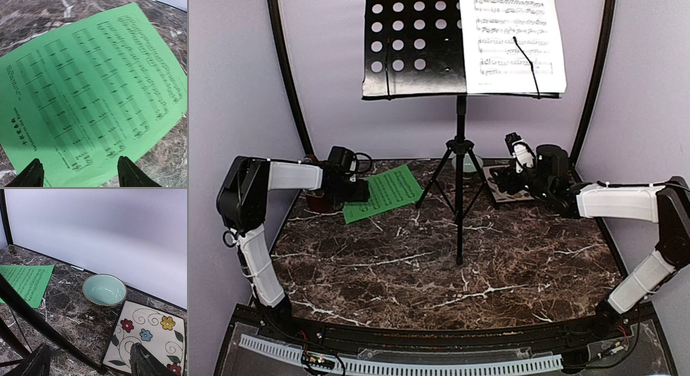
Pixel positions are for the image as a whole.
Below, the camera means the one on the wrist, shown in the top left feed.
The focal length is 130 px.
[request] I'd like the distance from the camera to the point at x=171, y=78. I need it in metres. Roughly is fine.
[reply] 0.19
[request] Find the real distance, not the image one, between the point at x=171, y=78 and the point at x=100, y=68. I need it in metres. Roughly is fine.
[reply] 0.12
[request] How far away does the point at x=94, y=140 sit from the point where this was shot? I need it in metres. Roughly is fine.
[reply] 0.15
[request] how far away is the point at x=24, y=90 from the point at x=94, y=140
I need it in metres. Roughly is fine.
[reply] 0.10
[request] Estimate how far from the lens the point at x=15, y=170 is. I need it in metres. Roughly is fine.
[reply] 0.12
[request] Need depth of the point at x=87, y=78 from the camera. I need it in metres. Roughly is fine.
[reply] 0.16
[request] Ranking the point at x=100, y=68 and the point at x=24, y=90 by distance from the camera, which comes out farther?
[reply] point at x=100, y=68
[request] How far is the point at x=15, y=170 located from the point at x=87, y=78? I need it in metres. Roughly is fine.
[reply] 0.15
